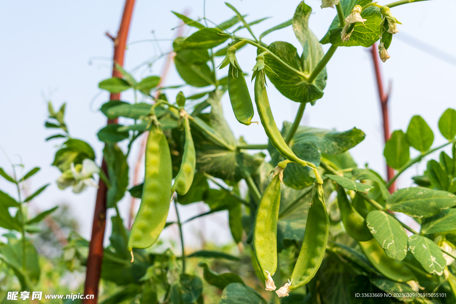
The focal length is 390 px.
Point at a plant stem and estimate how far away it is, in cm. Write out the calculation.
Pixel: (181, 236)
Endpoints: (175, 200), (184, 273)
Size in pixels = sqrt((184 - 175)^2 + (273 - 200)^2) = 74 px
True size: about 6.1 cm
Depth = focal length * true size / size in pixels = 390 * 6.1 / 74 = 32.1 cm
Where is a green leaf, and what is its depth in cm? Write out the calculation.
Pixel: (290, 78)
Endpoints: (267, 46), (316, 99)
Size in pixels = sqrt((316 - 267)^2 + (99 - 46)^2) = 72 px
True size: about 4.2 cm
Depth = focal length * true size / size in pixels = 390 * 4.2 / 72 = 22.8 cm
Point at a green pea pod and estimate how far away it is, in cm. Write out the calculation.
Pixel: (153, 192)
Endpoints: (145, 247), (162, 131)
Size in pixels = sqrt((162 - 145)^2 + (247 - 131)^2) = 117 px
True size: about 7.0 cm
Depth = focal length * true size / size in pixels = 390 * 7.0 / 117 = 23.3 cm
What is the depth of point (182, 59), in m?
0.311
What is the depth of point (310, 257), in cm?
20.2
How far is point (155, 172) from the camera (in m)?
0.235
